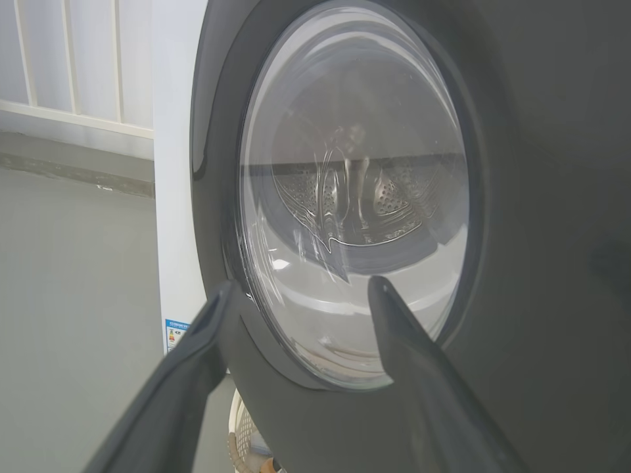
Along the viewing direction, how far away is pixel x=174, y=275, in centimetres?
I'd estimate 51.6 centimetres.
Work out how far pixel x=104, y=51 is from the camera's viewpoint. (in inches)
Pixel x=104, y=51 sits about 40.7 inches away.
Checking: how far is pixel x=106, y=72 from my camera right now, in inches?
I'd estimate 42.0 inches.
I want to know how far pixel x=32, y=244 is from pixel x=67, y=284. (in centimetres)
approx 22.2 centimetres
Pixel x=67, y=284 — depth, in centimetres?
Looks like 76.8 centimetres.
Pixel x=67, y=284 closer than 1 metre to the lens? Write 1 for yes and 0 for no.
1
